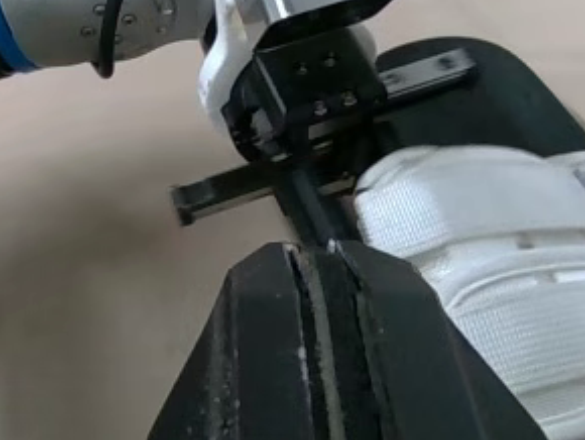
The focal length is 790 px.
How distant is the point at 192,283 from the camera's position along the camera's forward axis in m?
0.305

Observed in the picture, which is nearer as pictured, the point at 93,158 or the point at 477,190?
the point at 477,190

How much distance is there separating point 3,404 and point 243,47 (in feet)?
0.504

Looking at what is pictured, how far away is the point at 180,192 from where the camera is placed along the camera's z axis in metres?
0.338

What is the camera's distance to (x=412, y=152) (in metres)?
0.245

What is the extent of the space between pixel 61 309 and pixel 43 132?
128 millimetres

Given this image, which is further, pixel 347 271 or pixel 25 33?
pixel 25 33

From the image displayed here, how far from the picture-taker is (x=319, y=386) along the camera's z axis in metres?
0.066

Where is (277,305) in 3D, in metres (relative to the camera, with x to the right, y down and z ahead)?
(-0.002, 0.008, 0.074)

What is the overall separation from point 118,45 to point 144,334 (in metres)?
0.119

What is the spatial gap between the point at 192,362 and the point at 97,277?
255 millimetres

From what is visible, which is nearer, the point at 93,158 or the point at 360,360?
the point at 360,360

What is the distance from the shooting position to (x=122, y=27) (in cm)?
31.5

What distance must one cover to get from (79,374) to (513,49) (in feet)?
0.803

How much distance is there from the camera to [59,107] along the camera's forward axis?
0.416 m

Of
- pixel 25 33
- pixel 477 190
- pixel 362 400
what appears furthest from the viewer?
pixel 25 33

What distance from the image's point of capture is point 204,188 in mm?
336

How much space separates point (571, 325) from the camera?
203mm

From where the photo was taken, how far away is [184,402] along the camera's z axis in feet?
0.225

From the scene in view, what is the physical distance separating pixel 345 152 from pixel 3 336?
0.493ft

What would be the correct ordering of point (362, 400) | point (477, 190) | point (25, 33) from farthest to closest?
point (25, 33), point (477, 190), point (362, 400)

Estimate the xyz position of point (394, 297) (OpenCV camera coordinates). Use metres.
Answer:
(0.009, 0.007, 0.077)

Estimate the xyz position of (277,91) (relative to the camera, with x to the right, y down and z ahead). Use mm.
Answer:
(-6, -43, 263)
